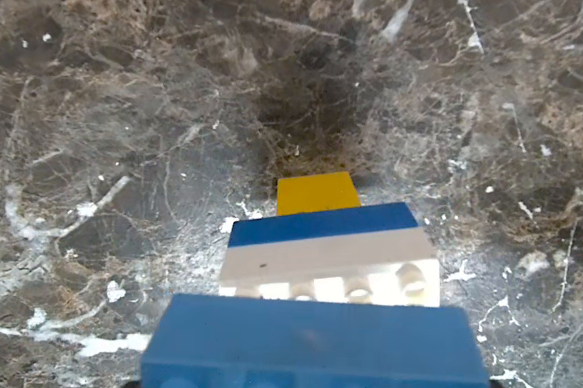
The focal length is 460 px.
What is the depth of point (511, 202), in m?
0.214
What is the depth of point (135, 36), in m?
0.187
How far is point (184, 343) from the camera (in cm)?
8.7
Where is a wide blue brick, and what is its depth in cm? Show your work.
Position in the image: (376, 218)
Opposite edges: (230, 234), (412, 214)
Apparent size = √((412 − 230)² + (234 − 214)²) = 183 px
Actual size ≈ 6.2 cm
Distance = focal length × actual size ÷ apparent size = 460 × 6.2 ÷ 183 = 15.6 cm
